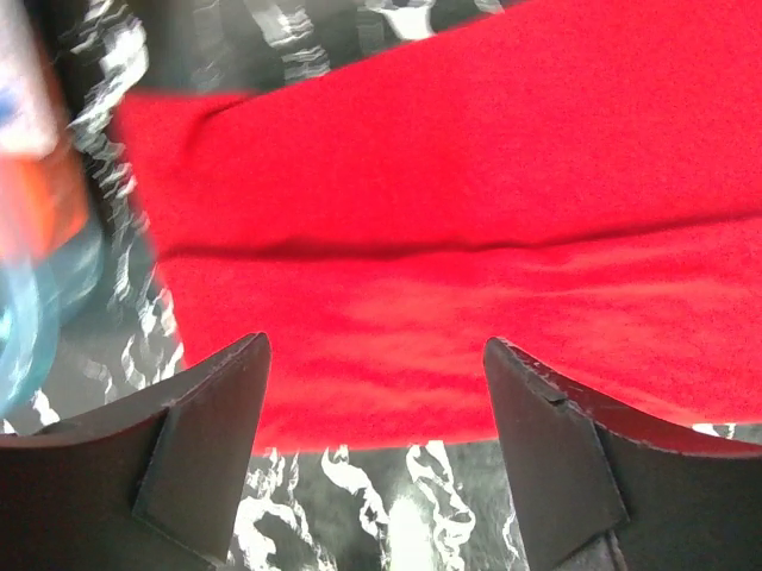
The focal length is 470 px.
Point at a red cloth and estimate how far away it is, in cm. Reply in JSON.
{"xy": [536, 175], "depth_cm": 22.0}
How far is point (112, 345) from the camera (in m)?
0.29
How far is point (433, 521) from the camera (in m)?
0.30
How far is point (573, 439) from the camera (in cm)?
8.3
